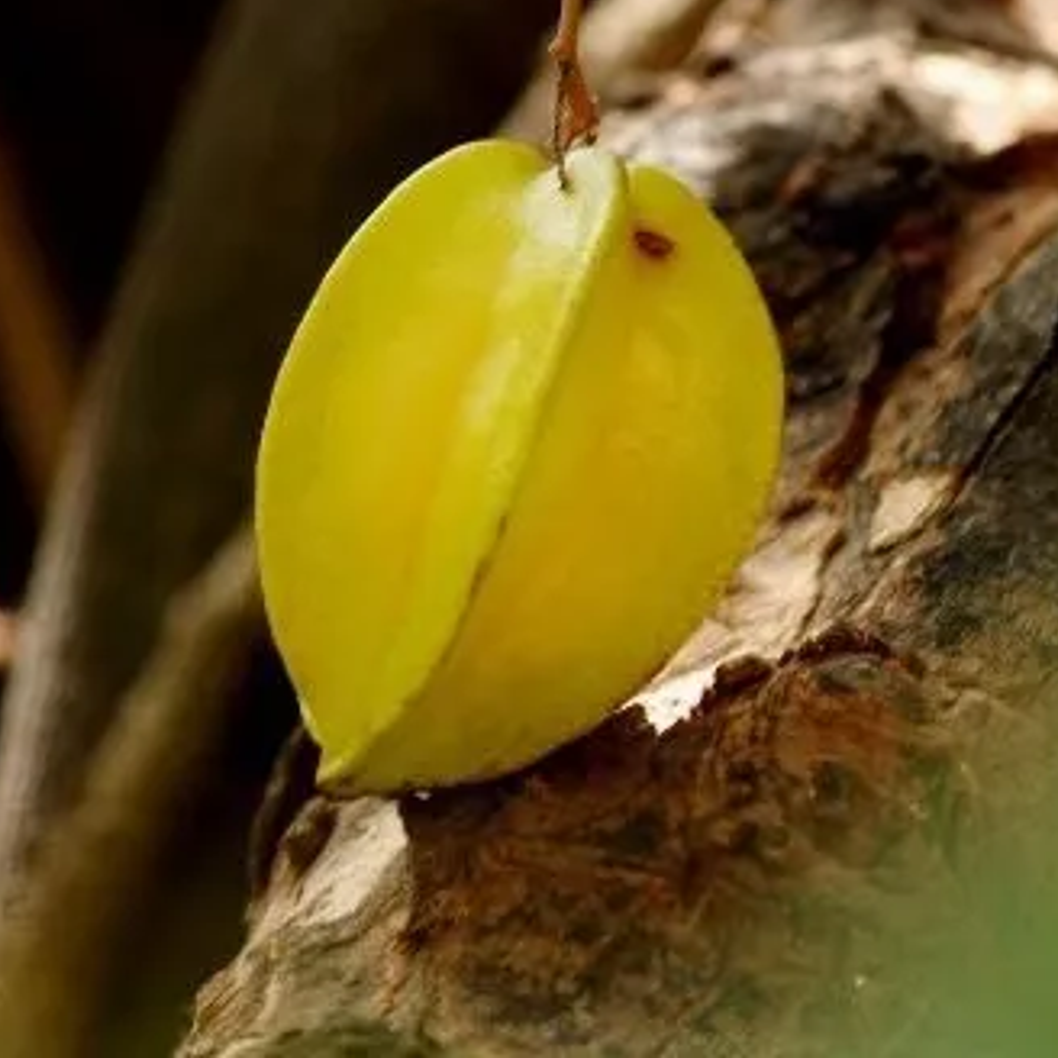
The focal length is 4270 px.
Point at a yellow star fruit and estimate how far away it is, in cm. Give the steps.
Position in the image: (508, 459)
Edge pixels: (372, 788), (637, 169)
Apparent size = √((637 - 372)² + (788 - 169)²) = 673 px
Physical size ≈ 8.5 cm
Distance from the camera = focal length × physical size / apparent size = 4270 × 8.5 / 673 = 53.9 cm
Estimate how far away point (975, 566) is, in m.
0.561
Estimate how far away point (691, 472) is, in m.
0.541
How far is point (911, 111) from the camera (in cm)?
67.1
